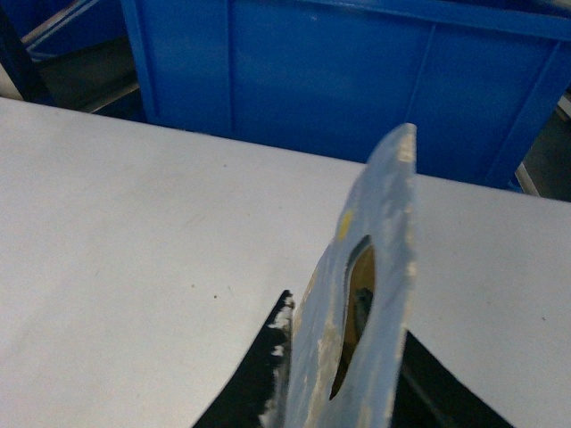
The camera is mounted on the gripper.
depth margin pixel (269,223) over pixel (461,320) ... 2.0 inches
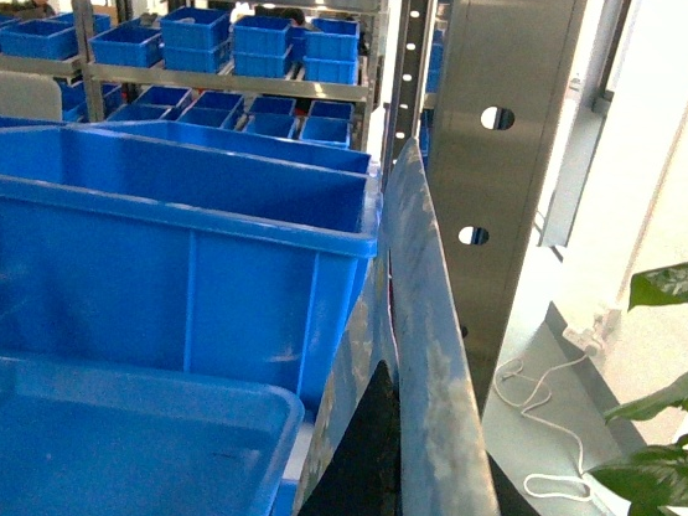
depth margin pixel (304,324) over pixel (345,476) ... 13.6 inches
